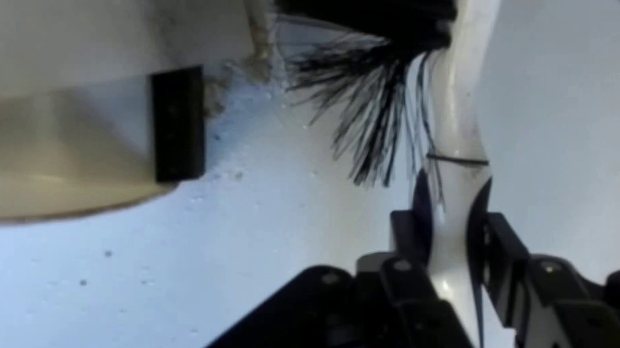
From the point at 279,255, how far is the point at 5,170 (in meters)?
0.087

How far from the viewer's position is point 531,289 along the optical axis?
0.118 meters

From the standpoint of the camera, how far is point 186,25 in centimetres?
15.1

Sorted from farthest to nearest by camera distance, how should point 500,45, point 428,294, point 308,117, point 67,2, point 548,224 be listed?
point 548,224 → point 500,45 → point 308,117 → point 67,2 → point 428,294

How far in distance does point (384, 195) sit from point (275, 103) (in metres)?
0.063

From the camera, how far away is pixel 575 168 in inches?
11.05

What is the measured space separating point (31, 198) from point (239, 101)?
0.212 ft

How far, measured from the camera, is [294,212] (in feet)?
0.597

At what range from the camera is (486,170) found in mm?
153

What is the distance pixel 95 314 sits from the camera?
153mm

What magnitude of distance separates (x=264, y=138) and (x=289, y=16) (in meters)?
0.041

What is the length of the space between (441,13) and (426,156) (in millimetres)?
43

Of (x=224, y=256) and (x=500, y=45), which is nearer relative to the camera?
(x=224, y=256)

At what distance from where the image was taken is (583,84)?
273 millimetres

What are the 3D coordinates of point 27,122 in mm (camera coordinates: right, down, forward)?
(-72, -13, 135)

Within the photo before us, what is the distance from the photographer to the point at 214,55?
0.157 m

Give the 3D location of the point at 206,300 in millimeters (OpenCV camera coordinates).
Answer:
(-35, 43, 170)

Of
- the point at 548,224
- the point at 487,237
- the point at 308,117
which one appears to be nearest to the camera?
the point at 487,237

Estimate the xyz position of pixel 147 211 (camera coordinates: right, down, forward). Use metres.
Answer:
(-0.049, 0.012, 0.156)

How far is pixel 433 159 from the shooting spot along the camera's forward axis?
152 mm

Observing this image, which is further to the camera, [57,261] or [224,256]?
[224,256]

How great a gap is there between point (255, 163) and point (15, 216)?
6.9cm

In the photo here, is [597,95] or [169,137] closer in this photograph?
[169,137]
